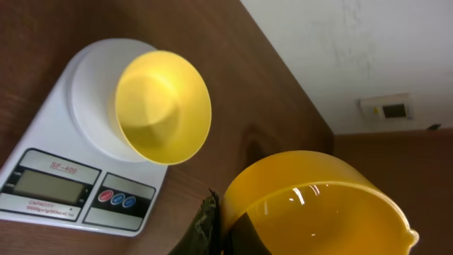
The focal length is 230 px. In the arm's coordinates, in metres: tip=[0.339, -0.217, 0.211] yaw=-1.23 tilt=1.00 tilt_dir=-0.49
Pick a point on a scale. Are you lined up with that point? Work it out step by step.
Scale: at (81, 184)
Going straight down, the gripper lands at: (72, 180)
Gap right in the image ≈ 0.008 m
Gap up in the image ≈ -0.004 m
Image right, in the arm's axes = (cos(yaw), sin(yaw)) = (cos(-1.23), sin(-1.23)) = (0.334, -0.942)
Image up, in the arm's axes = (-sin(yaw), cos(yaw)) = (0.942, 0.334)
Move = gap right × image right + gap up × image up = 0.008 × (0.334, -0.942) + (-0.004) × (0.942, 0.334) = (-0.001, -0.009) m
Target = tip + move = (0.339, -0.217) + (-0.001, -0.009) = (0.338, -0.226) m
Distance to move = √((-0.001)² + (-0.009)²) = 0.009 m
Lined up (within 0.02 m)? 0.009 < 0.02, so yes
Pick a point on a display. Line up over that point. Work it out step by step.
Display: at (38, 185)
Going straight down, the gripper lands at: (72, 180)
Gap right in the image ≈ -0.027 m
Gap up in the image ≈ -0.003 m
Image right, in the arm's axes = (cos(yaw), sin(yaw)) = (cos(-1.23), sin(-1.23)) = (0.334, -0.942)
Image up, in the arm's axes = (-sin(yaw), cos(yaw)) = (0.942, 0.334)
Move = gap right × image right + gap up × image up = -0.027 × (0.334, -0.942) + (-0.003) × (0.942, 0.334) = (-0.012, 0.024) m
Target = tip + move = (0.339, -0.217) + (-0.012, 0.024) = (0.327, -0.193) m
Distance to move = √((-0.012)² + 0.024²) = 0.027 m
Already lined up (within 0.02 m)? 0.027 ≥ 0.02, so no
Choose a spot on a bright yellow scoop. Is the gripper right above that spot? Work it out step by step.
Bright yellow scoop: at (163, 103)
Going straight down, the gripper lands at: (72, 180)
Gap right in the image ≈ 0.082 m
Gap up in the image ≈ 0.092 m
Image right, in the arm's axes = (cos(yaw), sin(yaw)) = (cos(-1.23), sin(-1.23)) = (0.334, -0.942)
Image up, in the arm's axes = (-sin(yaw), cos(yaw)) = (0.942, 0.334)
Move = gap right × image right + gap up × image up = 0.082 × (0.334, -0.942) + 0.092 × (0.942, 0.334) = (0.114, -0.047) m
Target = tip + move = (0.339, -0.217) + (0.114, -0.047) = (0.453, -0.264) m
Distance to move = √(0.114² + (-0.047)²) = 0.123 m
Lined up (within 0.02 m)? 0.123 ≥ 0.02, so no
